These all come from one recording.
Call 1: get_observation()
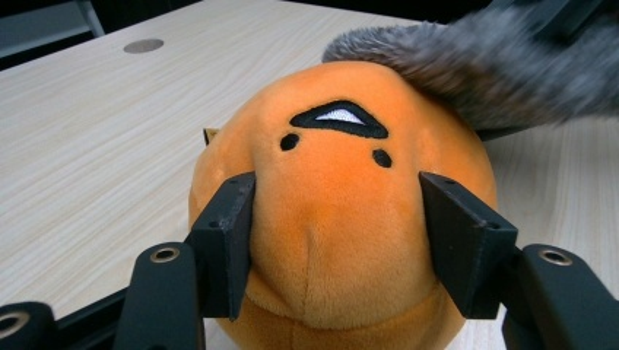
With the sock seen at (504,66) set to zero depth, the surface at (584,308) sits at -7 centimetres.
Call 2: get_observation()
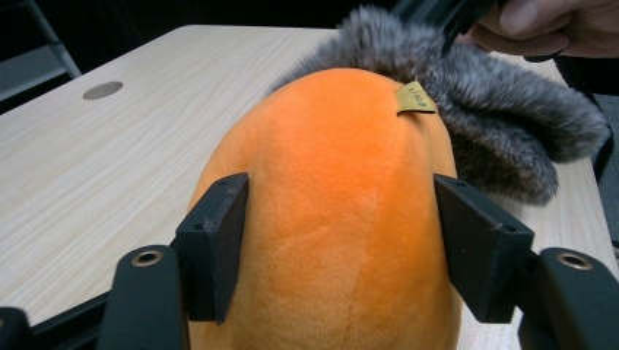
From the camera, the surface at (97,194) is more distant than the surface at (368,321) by 18 centimetres.
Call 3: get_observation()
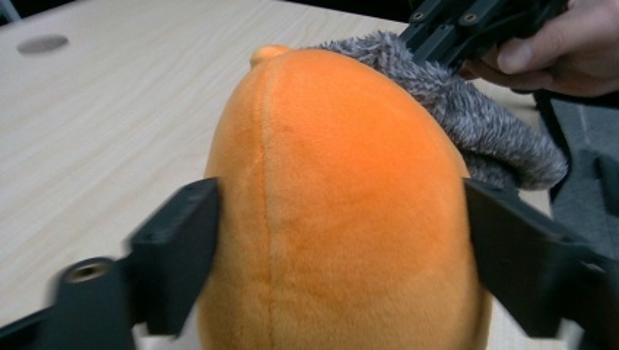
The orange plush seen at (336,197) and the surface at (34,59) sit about 41 centimetres from each other.
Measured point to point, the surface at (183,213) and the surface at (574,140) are 173 centimetres apart.
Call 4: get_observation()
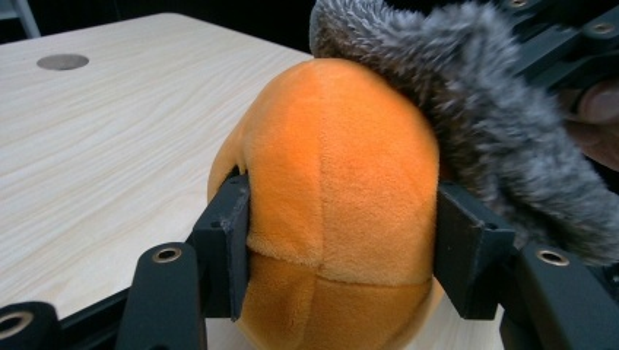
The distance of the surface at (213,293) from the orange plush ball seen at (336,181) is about 4 centimetres.
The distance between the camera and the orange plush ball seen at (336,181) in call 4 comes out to 8 centimetres.
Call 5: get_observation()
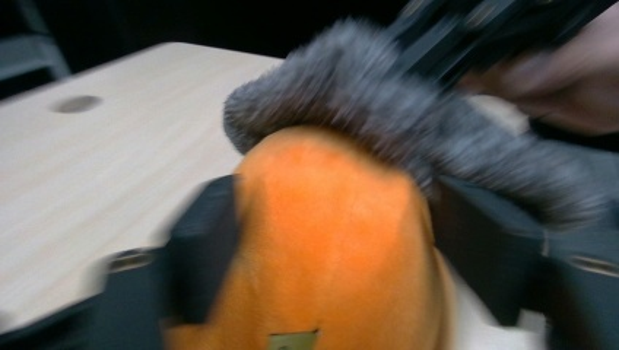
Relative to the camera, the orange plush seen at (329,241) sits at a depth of 10 centimetres.
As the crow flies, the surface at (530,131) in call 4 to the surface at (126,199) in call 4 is 24 centimetres.
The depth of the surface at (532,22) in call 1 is 13 centimetres.
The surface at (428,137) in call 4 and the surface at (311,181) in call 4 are 4 centimetres apart.
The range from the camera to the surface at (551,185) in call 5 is 10 centimetres.
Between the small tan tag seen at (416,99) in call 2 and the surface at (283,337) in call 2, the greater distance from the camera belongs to the small tan tag seen at (416,99) in call 2.
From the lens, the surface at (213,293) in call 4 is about 7 centimetres away.
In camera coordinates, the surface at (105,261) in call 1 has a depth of 18 centimetres.
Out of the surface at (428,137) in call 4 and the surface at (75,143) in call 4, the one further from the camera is the surface at (75,143) in call 4.
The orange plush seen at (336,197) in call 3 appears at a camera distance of 8 centimetres.
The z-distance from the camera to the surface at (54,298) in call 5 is 20 centimetres.
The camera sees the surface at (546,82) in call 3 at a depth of 20 centimetres.
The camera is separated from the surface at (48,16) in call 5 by 154 centimetres.
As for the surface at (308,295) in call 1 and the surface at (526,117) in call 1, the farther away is the surface at (526,117) in call 1.
